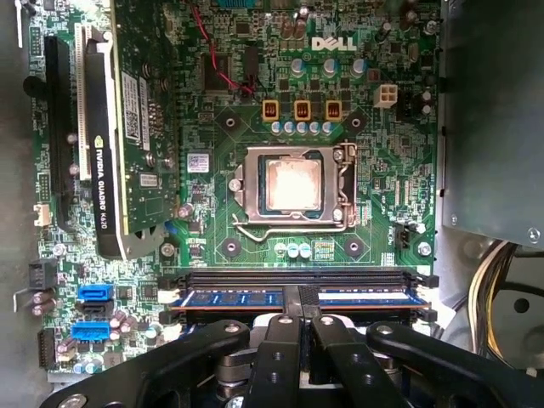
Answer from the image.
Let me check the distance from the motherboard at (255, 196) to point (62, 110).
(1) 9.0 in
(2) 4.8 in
(2) 4.8 in
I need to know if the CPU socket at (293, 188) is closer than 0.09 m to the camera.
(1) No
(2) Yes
(1) No
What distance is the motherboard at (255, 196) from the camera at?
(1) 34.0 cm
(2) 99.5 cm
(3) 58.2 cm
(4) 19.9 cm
(4) 19.9 cm
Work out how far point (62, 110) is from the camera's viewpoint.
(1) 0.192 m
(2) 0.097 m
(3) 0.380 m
(1) 0.192 m
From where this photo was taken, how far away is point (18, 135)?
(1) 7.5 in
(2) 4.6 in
(1) 7.5 in
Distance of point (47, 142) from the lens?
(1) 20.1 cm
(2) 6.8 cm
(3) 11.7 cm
(1) 20.1 cm
